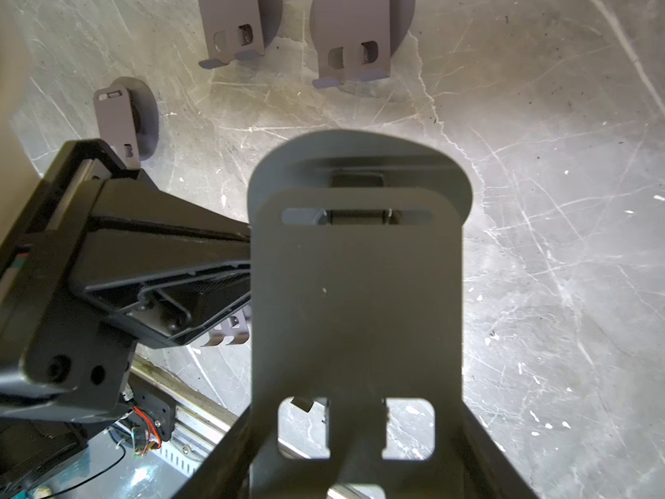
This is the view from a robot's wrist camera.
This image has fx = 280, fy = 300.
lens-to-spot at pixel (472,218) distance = 22.2 cm
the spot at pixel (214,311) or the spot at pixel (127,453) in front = the spot at pixel (214,311)
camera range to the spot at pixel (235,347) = 35.0 cm
